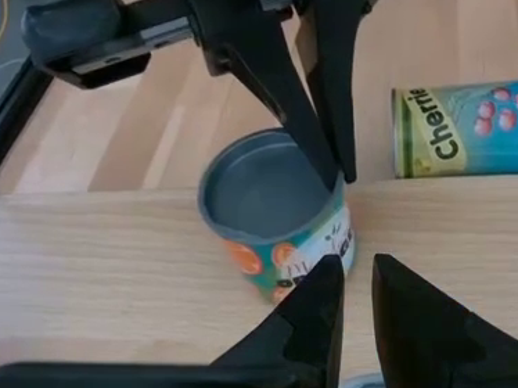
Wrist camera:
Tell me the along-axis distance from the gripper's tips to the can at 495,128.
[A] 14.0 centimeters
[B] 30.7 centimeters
A
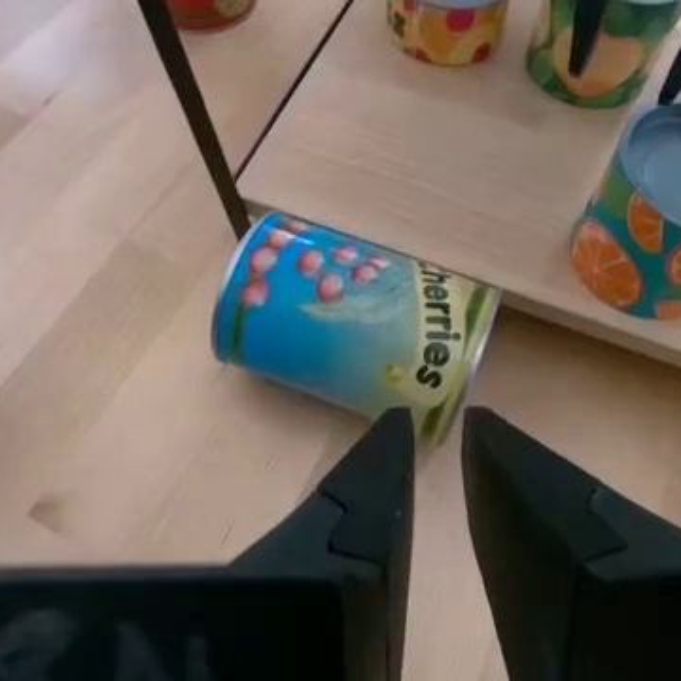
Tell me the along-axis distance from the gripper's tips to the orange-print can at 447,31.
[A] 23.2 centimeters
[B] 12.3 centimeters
A
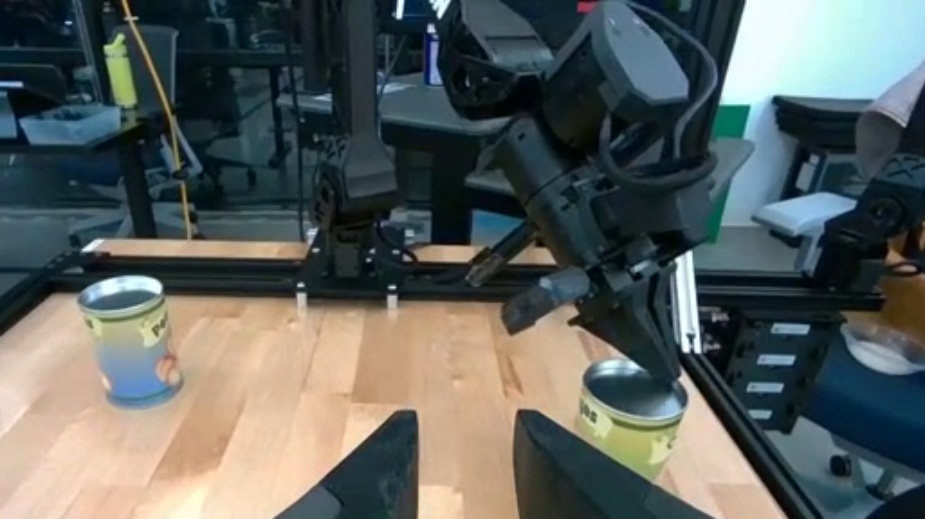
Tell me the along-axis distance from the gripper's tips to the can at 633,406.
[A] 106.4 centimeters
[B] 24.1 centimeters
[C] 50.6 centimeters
B
